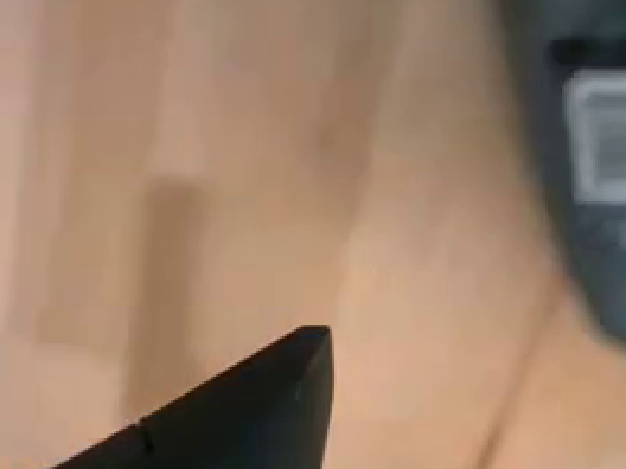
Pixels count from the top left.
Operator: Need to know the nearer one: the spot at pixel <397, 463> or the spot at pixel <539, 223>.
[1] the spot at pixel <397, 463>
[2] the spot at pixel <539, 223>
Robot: [2] the spot at pixel <539, 223>
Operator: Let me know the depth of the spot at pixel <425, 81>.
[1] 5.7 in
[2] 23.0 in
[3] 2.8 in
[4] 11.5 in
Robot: [1] 5.7 in
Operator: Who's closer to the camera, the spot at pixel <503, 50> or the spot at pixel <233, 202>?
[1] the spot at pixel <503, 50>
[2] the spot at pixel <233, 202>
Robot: [1] the spot at pixel <503, 50>
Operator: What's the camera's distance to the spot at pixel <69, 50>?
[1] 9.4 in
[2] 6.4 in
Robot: [2] 6.4 in
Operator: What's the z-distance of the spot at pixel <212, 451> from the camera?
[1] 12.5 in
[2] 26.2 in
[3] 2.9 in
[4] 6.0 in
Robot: [3] 2.9 in
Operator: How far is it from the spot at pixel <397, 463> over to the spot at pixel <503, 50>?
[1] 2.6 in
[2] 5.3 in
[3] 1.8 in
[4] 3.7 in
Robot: [4] 3.7 in
